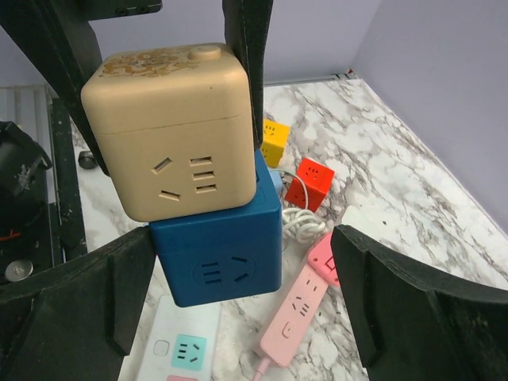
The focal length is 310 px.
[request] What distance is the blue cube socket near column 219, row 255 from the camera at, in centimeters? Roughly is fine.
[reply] 14 centimeters
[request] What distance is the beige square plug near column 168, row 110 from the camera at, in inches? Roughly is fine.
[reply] 4 inches
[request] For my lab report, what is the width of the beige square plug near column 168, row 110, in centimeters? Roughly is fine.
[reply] 5 centimeters
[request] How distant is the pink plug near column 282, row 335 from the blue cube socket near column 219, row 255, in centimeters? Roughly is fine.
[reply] 27 centimeters
